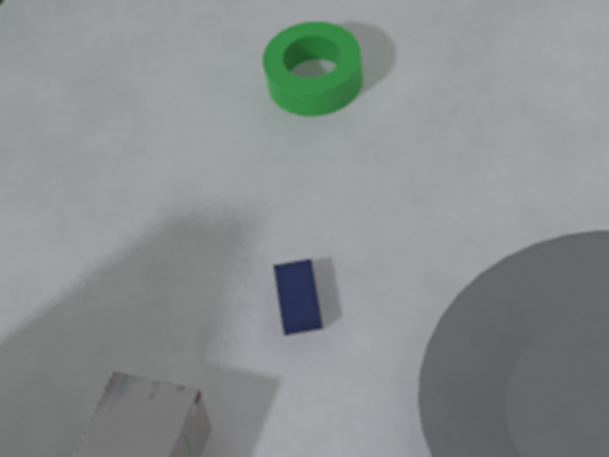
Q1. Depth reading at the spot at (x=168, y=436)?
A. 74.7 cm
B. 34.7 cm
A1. A

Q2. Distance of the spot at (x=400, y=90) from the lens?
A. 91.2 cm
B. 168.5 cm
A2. A

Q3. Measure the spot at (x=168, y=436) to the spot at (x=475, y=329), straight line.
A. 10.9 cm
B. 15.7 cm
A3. B

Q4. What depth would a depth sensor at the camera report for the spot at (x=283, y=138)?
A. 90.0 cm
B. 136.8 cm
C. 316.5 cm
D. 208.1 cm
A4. A

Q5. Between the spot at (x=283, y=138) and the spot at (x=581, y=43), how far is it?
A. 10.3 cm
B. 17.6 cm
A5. B

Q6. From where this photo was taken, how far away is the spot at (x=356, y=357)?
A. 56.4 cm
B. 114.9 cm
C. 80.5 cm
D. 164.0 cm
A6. C

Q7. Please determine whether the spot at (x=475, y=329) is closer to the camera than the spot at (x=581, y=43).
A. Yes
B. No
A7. A

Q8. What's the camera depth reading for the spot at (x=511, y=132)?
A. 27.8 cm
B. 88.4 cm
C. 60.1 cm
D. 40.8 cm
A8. B

